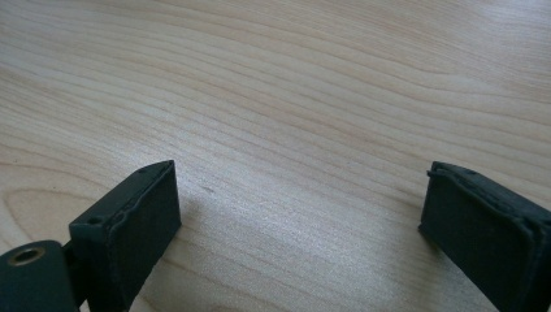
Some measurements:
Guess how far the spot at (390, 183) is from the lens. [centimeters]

~10.5 cm

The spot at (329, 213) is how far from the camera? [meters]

~0.100 m

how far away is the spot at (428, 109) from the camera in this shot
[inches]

~4.7 in

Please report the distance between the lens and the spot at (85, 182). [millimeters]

~106 mm

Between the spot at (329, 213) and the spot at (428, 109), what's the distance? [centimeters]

~6.5 cm

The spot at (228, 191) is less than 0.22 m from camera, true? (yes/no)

Yes

